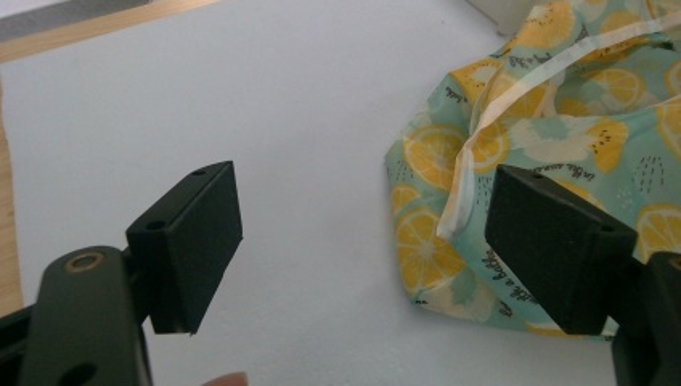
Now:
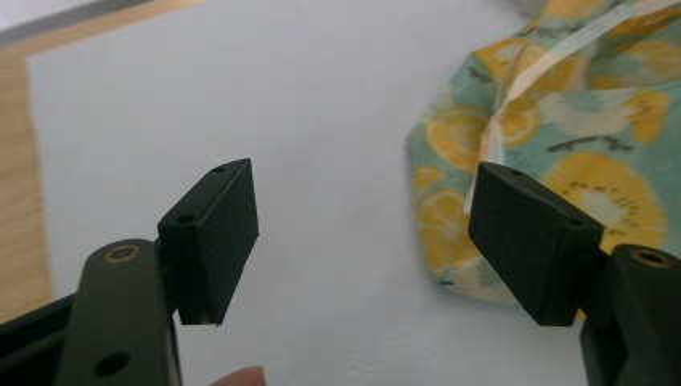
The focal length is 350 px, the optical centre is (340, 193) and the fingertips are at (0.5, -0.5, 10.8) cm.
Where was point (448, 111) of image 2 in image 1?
[426, 130]
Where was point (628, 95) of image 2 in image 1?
[592, 124]
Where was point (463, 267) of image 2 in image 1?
[437, 287]
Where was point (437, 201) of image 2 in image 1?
[413, 220]
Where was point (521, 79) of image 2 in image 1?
[493, 107]
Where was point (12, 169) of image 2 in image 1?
out of view
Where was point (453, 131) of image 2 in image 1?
[430, 149]
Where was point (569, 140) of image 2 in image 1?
[536, 167]
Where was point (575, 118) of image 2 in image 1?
[543, 144]
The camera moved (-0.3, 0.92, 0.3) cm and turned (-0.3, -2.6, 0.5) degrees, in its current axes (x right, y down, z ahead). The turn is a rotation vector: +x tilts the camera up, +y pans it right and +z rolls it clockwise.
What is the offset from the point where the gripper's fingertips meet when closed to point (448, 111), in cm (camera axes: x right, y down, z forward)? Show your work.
In image 1: (426, 130)
Lens distortion: small
Without the rotation = (426, 130) rotated by (0.3, 2.6, -0.5) degrees = (443, 126)
Parallax in y = 126 − 111 = 15 px
Pixels from centre = 126 − 193 = -67 px
Depth = (focal length × move down − pixels from centre × move ahead) ÷ parallax = (350 × 0.92 − (-67) × 0.3) ÷ 15 = (322 − (-20.1)) ÷ 15 = 342.1 ÷ 15 = 22.8 cm
Right of the camera = (x − centre x) × depth ÷ focal length = (448 − 340) × 22.8 ÷ 350 = 7.0 cm
Down from the camera = (y − centre y) × depth ÷ focal length = (111 − 193) × 22.8 ÷ 350 = -5.3 cm
From the fingertips = (right, down, depth) − fingertips = (7.0, -5.3, 22.8) − (0.5, -0.5, 10.8) = (6.5, -4.8, 12.0) cm
Between the fingers? no
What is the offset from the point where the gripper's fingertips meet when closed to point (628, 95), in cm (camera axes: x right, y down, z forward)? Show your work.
In image 1: (592, 124)
Lens distortion: small
Without the rotation = (592, 124) rotated by (0.3, 2.6, -0.5) degrees = (617, 117)
Parallax in y = 117 − 95 = 22 px
Pixels from centre = 117 − 193 = -76 px
Depth = (focal length × move down − pixels from centre × move ahead) ÷ parallax = (350 × 0.92 − (-76) × 0.3) ÷ 22 = (322 − (-22.8)) ÷ 22 = 344.8 ÷ 22 = 15.7 cm
Right of the camera ≈ 13.1 cm
Down from the camera ≈ -4.4 cm
From the fingertips = (right, down, depth) − fingertips = (13.1, -4.4, 15.7) − (0.5, -0.5, 10.8) = (12.6, -3.9, 4.9) cm
Between the fingers? no
